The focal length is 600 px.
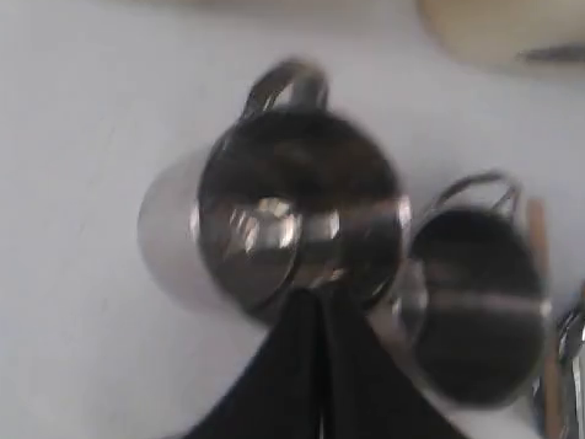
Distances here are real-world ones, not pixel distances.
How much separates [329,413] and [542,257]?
322 mm

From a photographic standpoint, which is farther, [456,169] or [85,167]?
[456,169]

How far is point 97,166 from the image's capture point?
0.258 metres

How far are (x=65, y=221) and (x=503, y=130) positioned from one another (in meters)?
0.269

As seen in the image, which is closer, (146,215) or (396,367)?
(396,367)

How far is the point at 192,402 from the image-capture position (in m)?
0.259

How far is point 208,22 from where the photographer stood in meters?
0.299

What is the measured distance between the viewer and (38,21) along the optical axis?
0.855 ft

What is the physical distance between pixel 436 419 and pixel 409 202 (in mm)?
265

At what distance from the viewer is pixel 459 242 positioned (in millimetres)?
283

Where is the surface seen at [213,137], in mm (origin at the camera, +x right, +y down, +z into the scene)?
(-38, -39, 286)

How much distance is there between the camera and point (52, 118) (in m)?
0.254

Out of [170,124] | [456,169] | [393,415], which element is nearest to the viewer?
[393,415]

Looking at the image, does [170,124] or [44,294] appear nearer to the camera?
[44,294]

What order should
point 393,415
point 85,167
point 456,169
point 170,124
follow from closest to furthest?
point 393,415, point 85,167, point 170,124, point 456,169

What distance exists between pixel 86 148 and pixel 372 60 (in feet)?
0.557

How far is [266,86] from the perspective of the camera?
0.297m

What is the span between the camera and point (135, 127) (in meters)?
0.270

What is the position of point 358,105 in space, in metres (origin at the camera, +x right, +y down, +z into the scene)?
(0.037, -0.063, 0.331)

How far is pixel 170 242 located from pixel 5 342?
7.1 centimetres

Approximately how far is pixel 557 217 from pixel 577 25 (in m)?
0.148

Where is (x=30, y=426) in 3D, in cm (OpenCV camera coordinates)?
(-9.4, 7.4, 22.9)

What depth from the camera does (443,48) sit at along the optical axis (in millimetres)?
353
